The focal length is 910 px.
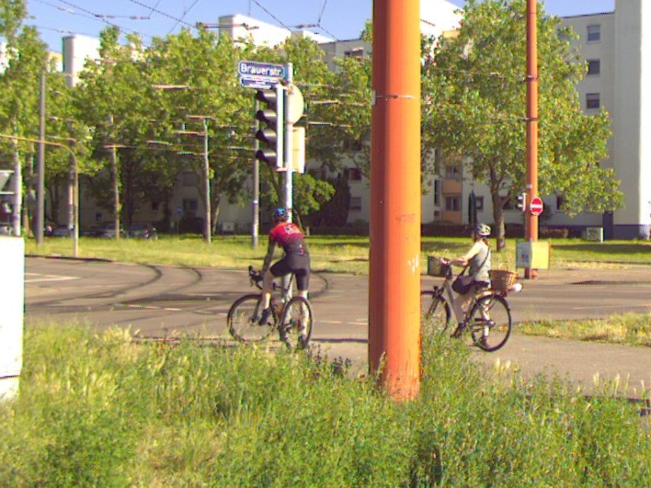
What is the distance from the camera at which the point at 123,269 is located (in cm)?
3247

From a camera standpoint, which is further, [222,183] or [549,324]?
[222,183]

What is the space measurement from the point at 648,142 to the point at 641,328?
6052cm

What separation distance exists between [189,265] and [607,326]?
2455 centimetres

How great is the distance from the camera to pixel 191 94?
5660cm

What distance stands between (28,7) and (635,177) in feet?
145

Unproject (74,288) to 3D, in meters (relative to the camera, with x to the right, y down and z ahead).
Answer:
(-6.31, 1.08, 24.39)

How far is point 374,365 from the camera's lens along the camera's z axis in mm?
7624

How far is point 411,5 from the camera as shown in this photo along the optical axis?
25.3 ft

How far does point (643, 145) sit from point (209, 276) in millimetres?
48187

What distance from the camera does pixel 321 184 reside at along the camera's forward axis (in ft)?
249

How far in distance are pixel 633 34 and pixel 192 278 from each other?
5089cm

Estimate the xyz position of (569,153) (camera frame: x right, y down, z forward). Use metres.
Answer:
(14.84, -5.23, 53.32)

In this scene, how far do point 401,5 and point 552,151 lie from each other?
5029 centimetres

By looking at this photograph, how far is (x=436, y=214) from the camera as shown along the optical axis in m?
79.3

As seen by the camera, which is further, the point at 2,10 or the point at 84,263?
the point at 2,10

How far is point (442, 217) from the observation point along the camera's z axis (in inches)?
3016

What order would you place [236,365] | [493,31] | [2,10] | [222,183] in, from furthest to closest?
[222,183] → [493,31] → [2,10] → [236,365]

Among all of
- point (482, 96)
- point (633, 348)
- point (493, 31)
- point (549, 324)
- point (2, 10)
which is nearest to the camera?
point (633, 348)

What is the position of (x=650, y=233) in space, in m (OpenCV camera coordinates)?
(23.54, -0.70, 62.94)

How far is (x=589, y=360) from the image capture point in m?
9.92

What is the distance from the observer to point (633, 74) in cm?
6770

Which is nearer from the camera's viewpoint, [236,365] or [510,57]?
[236,365]
